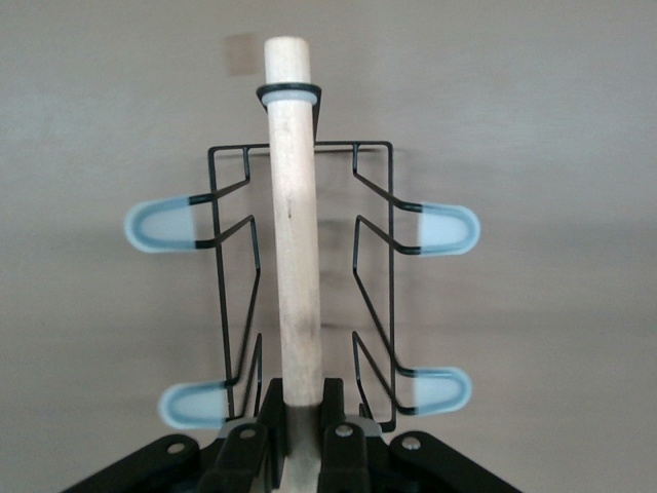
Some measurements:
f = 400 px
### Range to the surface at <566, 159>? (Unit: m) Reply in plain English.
Roughly 0.31 m from the viewpoint.

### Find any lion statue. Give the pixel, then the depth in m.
This photo doesn't show any lion statue.

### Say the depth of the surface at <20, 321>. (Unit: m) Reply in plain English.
About 0.34 m from the camera.

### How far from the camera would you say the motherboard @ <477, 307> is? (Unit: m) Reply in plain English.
I can't tell, because I don't see any motherboard.

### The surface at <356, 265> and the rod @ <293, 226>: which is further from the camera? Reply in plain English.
the surface at <356, 265>

